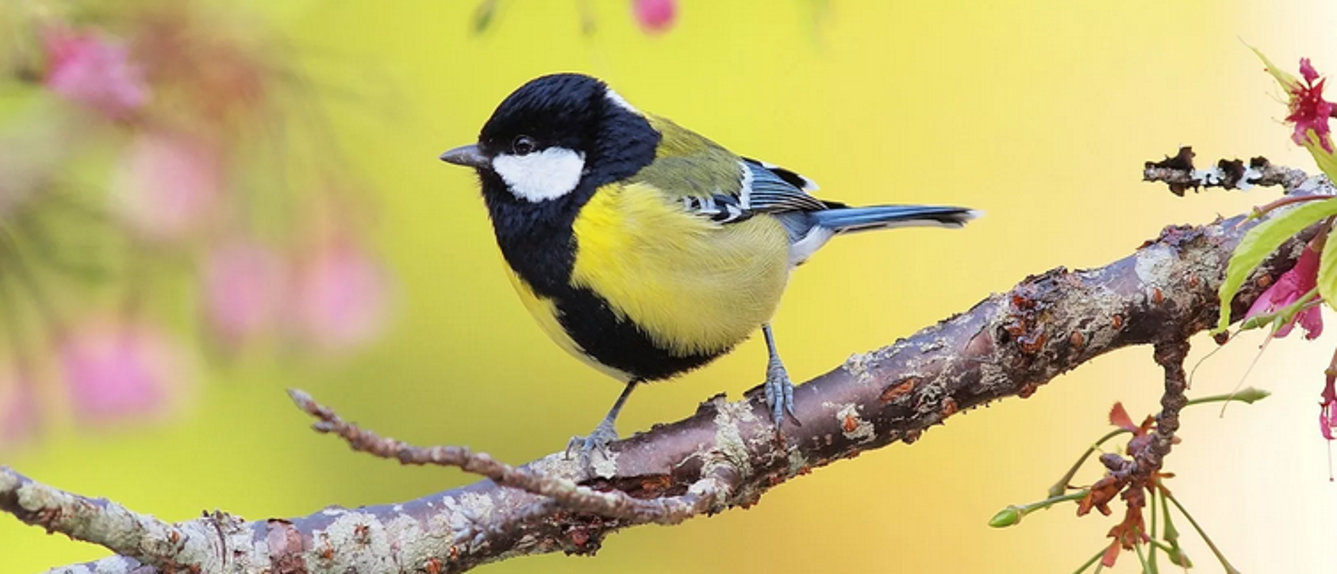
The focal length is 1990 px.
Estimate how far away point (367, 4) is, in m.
0.62
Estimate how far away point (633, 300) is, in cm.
44.9
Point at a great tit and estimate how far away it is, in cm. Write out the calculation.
Position in the image: (649, 234)
Opposite edges: (442, 155), (963, 224)
Apparent size = √((963 − 442)² + (224 − 155)²) = 526 px
True size ≈ 12.3 cm
Depth = focal length × true size ÷ apparent size = 1990 × 12.3 ÷ 526 = 46.5 cm
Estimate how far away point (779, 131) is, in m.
0.62
